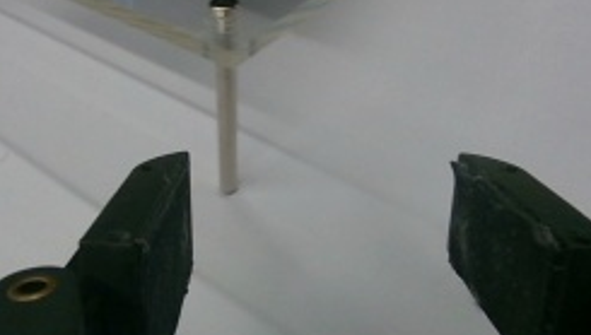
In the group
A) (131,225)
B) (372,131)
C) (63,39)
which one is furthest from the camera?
(63,39)

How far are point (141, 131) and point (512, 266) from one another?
0.528 ft

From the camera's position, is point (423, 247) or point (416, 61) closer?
point (423, 247)

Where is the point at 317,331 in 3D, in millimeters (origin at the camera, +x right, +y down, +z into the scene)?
(6, 47, 153)

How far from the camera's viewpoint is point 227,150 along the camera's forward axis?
17.6 cm

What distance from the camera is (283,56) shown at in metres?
0.226

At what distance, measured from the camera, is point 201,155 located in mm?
196

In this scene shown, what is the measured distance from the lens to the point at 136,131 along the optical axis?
206mm

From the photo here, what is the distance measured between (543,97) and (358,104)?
0.069 m

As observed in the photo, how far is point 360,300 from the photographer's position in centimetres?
15.8

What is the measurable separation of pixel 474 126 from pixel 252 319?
0.106m

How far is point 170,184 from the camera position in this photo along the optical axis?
0.084 metres

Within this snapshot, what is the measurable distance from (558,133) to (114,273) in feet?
0.561

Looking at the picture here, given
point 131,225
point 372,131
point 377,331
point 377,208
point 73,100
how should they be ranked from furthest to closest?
point 73,100
point 372,131
point 377,208
point 377,331
point 131,225

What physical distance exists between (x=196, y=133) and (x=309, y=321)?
0.087 meters

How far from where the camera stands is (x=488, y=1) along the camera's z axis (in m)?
0.236

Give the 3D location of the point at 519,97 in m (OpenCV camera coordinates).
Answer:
(0.085, -0.027, 0.201)

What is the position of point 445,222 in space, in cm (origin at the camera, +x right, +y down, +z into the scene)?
(4.8, 1.8, 17.1)

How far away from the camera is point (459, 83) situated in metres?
0.208

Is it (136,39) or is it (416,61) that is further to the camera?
(136,39)

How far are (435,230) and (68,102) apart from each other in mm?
157

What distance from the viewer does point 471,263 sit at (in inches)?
3.54

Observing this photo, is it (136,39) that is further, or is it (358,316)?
(136,39)
